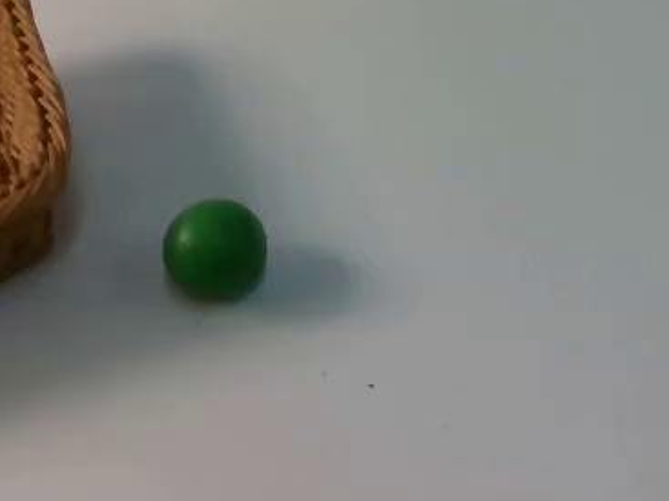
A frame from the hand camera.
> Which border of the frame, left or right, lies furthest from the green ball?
right
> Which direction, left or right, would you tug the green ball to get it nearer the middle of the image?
right
